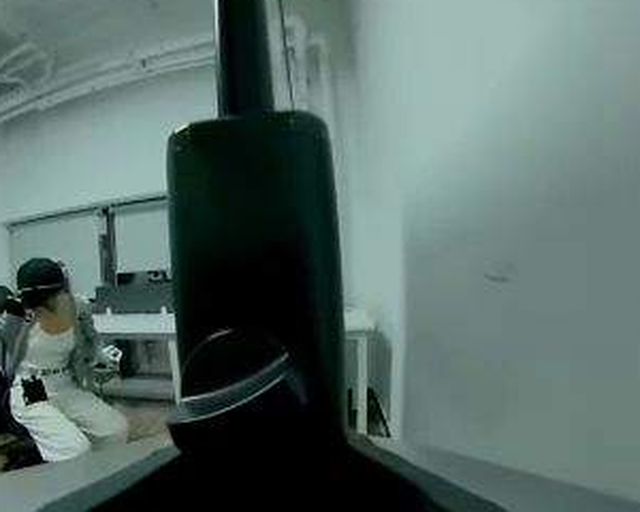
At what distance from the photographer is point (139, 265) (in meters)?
2.634

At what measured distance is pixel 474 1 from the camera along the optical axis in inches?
24.46

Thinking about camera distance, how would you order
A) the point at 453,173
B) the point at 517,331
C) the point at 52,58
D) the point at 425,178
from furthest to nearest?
the point at 52,58
the point at 425,178
the point at 453,173
the point at 517,331

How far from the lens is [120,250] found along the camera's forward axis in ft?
8.665

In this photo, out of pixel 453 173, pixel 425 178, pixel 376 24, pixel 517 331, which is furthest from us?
pixel 376 24

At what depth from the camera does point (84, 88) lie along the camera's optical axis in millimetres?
2240

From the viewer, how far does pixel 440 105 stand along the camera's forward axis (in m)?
0.968

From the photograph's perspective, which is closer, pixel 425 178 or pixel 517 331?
pixel 517 331

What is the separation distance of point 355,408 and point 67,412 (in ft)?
5.999

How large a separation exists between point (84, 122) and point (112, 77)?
0.648 meters

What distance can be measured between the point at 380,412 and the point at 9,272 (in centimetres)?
396.0

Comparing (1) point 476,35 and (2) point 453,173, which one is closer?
(1) point 476,35

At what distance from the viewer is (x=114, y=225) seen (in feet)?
8.638

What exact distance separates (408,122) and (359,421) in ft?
5.182

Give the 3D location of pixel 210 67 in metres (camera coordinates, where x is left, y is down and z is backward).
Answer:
(0.939, -1.731, -2.584)

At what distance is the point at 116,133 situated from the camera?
2546mm

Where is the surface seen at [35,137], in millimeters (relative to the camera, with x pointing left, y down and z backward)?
(2962, -1333, -2530)

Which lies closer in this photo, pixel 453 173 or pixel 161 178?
pixel 453 173

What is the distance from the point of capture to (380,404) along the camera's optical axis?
2103 millimetres

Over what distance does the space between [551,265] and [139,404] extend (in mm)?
2917

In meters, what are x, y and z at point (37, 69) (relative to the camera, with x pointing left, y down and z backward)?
(2.693, -1.930, -2.206)

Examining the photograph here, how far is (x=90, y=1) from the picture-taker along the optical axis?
6.826 ft

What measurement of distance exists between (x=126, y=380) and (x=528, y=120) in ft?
11.170
